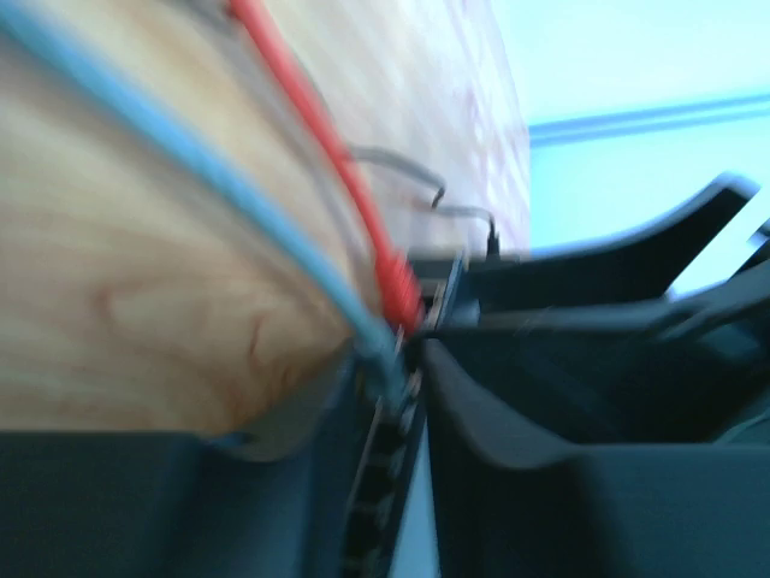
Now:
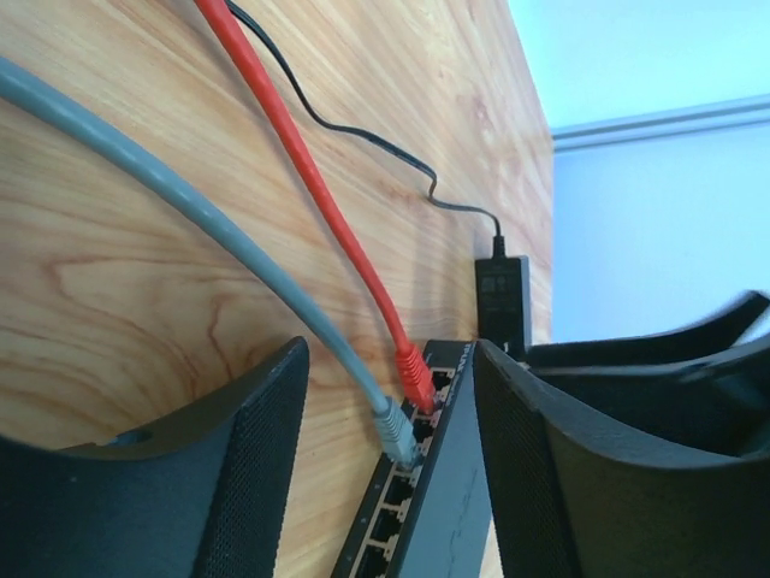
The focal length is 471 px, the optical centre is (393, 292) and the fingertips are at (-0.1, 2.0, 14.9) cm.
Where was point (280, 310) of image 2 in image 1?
[312, 324]
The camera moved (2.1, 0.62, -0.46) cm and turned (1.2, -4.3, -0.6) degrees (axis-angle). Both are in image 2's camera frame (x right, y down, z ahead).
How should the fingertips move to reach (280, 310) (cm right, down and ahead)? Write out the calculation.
Match in image 1: (312, 324)
Lens distortion: small
Without the rotation = (312, 324) rotated by (-1.2, 4.3, 0.6) degrees = (348, 333)
Shift in x = 348 − 280 = 68 px
Pixels from centre = 348 − 393 = -45 px
Depth = (focal length × move right − pixels from centre × move ahead) ÷ shift = (471 × 2.1 − (-45) × (-0.46)) ÷ 68 = (989.1 − 20.7) ÷ 68 = 968.4 ÷ 68 = 14.2 cm
Right of the camera = (x − centre x) × depth ÷ focal length = (280 − 393) × 14.2 ÷ 471 = -3.4 cm
Down from the camera = (y − centre y) × depth ÷ focal length = (310 − 292) × 14.2 ÷ 471 = 0.5 cm
From the fingertips = (right, down, depth) − fingertips = (-3.4, 0.5, 14.2) − (-0.1, 2.0, 14.9) = (-3.3, -1.5, -0.7) cm
Is that point where the fingertips would close? maybe
